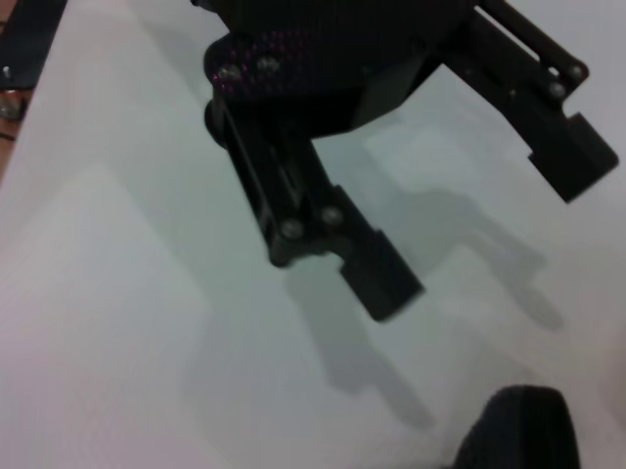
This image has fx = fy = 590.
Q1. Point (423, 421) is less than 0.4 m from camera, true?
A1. Yes

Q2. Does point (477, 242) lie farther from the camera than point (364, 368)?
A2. Yes

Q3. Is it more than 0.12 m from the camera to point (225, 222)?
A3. Yes

